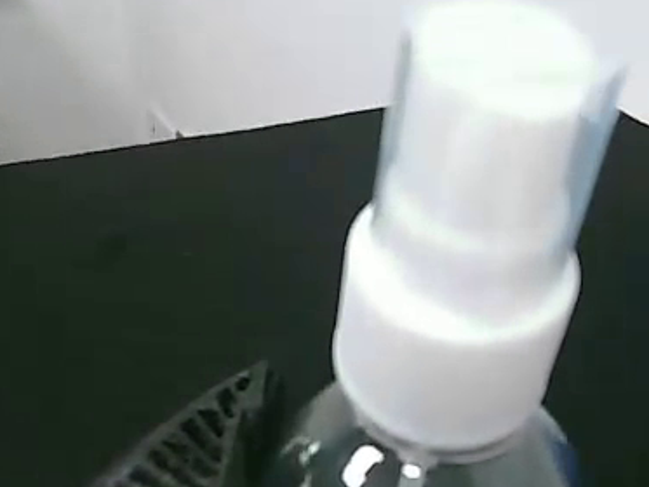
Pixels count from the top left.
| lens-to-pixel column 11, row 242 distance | 0.31 m |
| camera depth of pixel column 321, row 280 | 0.29 m |
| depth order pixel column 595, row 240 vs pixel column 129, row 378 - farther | Pixel column 595, row 240 |
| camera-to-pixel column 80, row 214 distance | 0.33 m |
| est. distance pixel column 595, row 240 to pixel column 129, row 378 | 0.19 m |
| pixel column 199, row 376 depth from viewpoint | 0.24 m |
